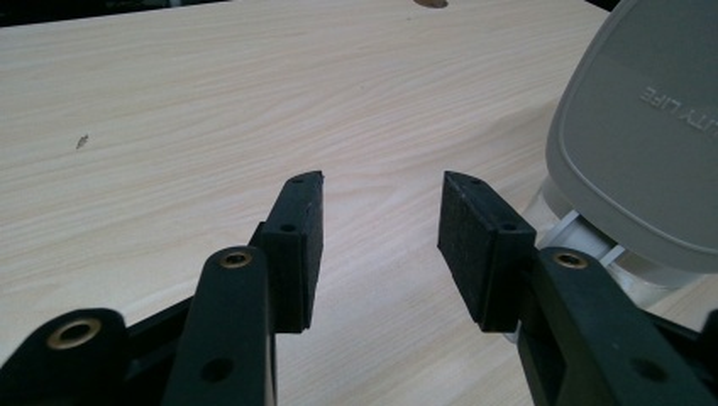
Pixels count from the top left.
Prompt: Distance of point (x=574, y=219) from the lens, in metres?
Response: 0.14

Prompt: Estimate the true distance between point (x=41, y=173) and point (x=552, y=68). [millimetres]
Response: 487

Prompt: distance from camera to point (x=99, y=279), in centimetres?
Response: 20

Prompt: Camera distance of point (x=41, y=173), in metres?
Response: 0.25

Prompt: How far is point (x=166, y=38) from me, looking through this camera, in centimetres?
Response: 38

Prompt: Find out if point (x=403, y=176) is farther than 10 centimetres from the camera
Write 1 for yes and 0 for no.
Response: 1

